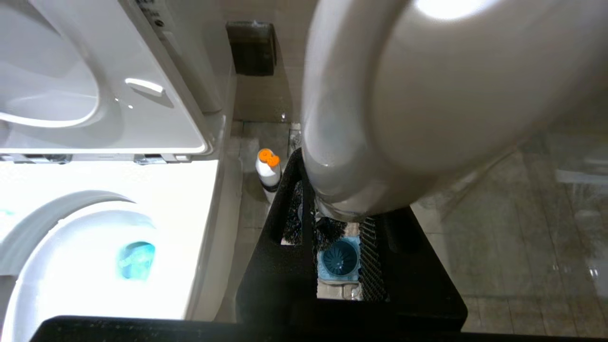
range to pixel 101,35:
0.313 m
farther target (pixel 493,178, pixel 147,127):
pixel 493,178
pixel 24,206 distance from pixel 246,63:
0.500 m
d(pixel 147,127, pixel 101,35):
0.152 m
pixel 18,190 camera range:
0.510 m
